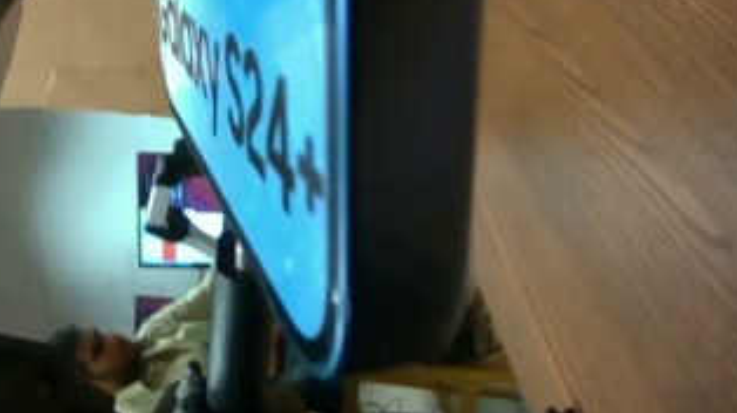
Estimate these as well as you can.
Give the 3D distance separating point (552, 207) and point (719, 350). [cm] It's about 20.3 centimetres.
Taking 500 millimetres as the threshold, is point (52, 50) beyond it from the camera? yes
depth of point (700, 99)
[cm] It's about 44.4 centimetres away.
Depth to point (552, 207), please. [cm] 61.6 centimetres from the camera.
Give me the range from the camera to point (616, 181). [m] Depth: 0.526 metres.
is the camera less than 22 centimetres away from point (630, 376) no
